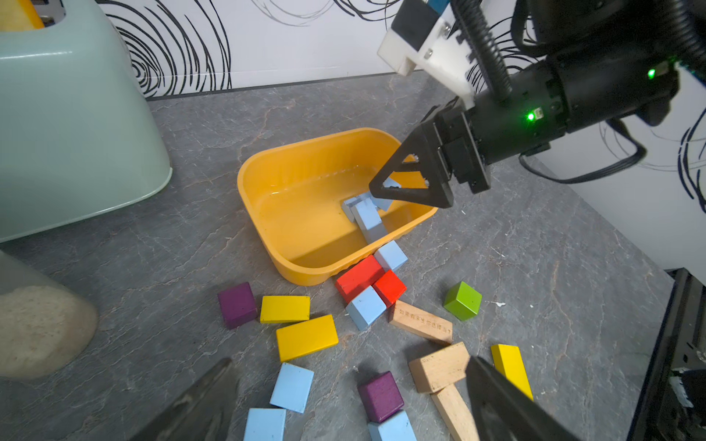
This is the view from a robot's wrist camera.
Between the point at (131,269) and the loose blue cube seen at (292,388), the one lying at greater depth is the point at (131,269).
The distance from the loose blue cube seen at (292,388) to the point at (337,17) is 23.6 inches.
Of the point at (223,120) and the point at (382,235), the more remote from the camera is the point at (223,120).
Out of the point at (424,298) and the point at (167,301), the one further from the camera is the point at (424,298).
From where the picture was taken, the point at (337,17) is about 19.7 inches away.
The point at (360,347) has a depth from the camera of 10.7 inches.
